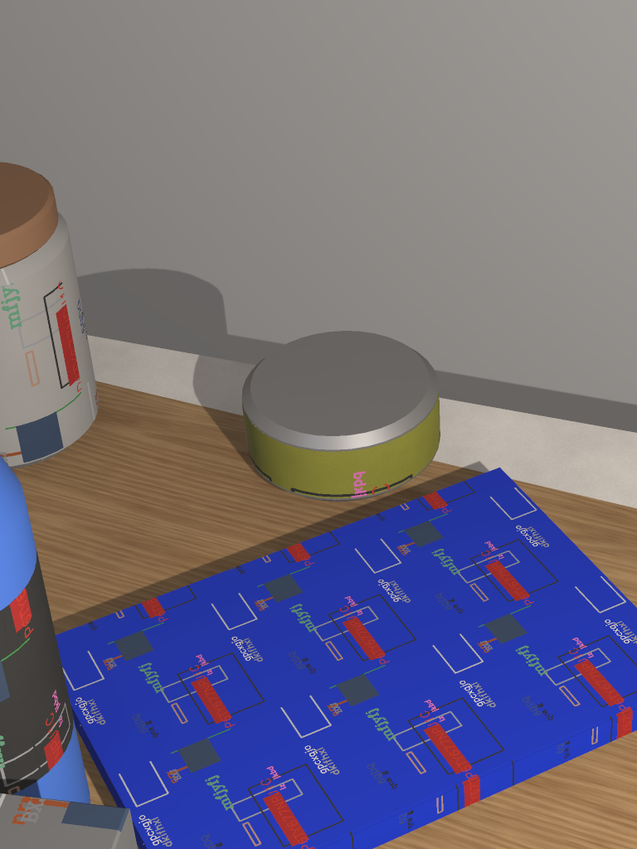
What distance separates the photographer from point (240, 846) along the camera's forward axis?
22.17 inches

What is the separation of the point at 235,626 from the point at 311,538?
2.23 inches

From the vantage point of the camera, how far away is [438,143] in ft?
3.325

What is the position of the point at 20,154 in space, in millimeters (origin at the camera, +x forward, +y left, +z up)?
(1139, 200, 181)

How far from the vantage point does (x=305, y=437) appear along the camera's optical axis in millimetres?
702

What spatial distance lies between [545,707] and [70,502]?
237mm

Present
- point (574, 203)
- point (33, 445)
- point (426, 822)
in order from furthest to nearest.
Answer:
point (574, 203) > point (33, 445) > point (426, 822)

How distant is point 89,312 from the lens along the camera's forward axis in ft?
3.942

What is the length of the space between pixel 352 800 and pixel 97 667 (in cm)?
11.6

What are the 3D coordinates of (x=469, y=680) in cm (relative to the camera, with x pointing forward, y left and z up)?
(61.7, -5.5, -9.3)

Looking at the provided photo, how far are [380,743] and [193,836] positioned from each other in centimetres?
7.4

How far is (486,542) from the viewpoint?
0.675m

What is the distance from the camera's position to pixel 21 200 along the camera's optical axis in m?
0.708

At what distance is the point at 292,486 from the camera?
71.8 centimetres

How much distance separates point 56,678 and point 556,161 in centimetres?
54.7

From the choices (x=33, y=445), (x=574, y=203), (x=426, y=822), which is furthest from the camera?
(x=574, y=203)

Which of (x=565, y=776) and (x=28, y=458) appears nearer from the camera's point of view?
(x=565, y=776)

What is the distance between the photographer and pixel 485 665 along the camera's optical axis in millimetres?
622

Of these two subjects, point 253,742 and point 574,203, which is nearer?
point 253,742

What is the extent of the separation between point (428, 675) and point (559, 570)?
75 millimetres

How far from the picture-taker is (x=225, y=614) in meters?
0.652

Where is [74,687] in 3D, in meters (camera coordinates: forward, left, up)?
(0.626, 0.090, -0.097)

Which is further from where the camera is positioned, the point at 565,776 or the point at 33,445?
the point at 33,445
